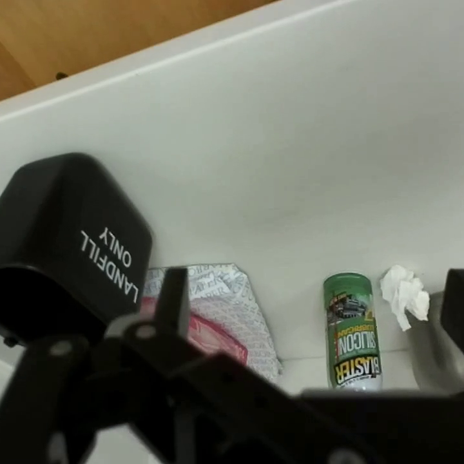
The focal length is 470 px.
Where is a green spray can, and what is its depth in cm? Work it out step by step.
Location: (352, 315)
Opposite edges: (326, 333), (377, 330)
Size in pixels = sqrt((377 - 326)^2 + (333 - 330)^2) = 51 px
True size: about 6.2 cm
Depth = focal length * true size / size in pixels = 470 * 6.2 / 51 = 57.1 cm
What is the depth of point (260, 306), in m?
0.73
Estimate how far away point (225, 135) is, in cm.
47.5
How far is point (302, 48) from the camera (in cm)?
39.5
